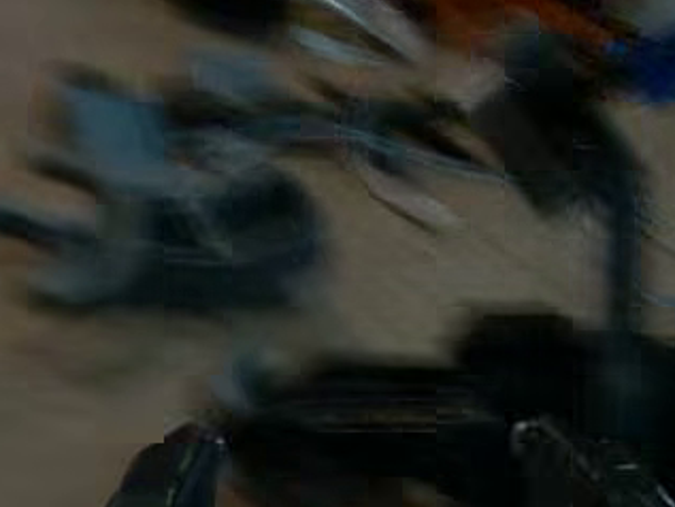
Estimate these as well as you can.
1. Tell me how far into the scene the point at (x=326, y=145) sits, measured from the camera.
About 51.6 cm.
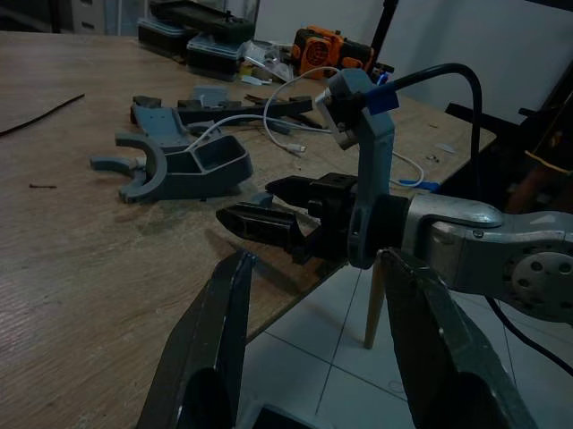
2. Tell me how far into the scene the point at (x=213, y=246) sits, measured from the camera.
About 28.7 cm.
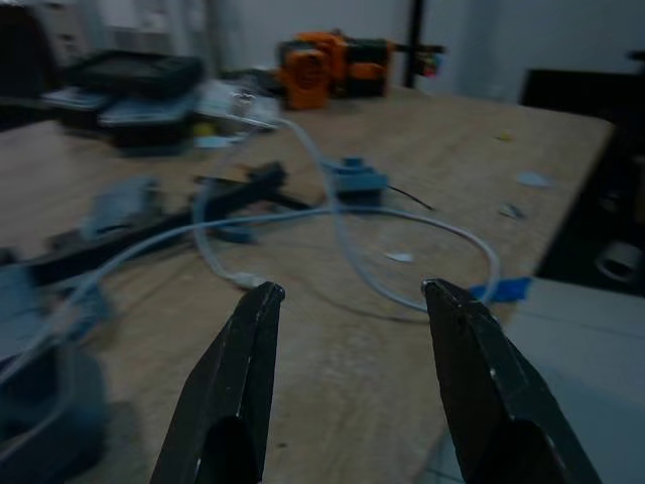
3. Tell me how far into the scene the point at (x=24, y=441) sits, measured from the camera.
About 17.2 cm.
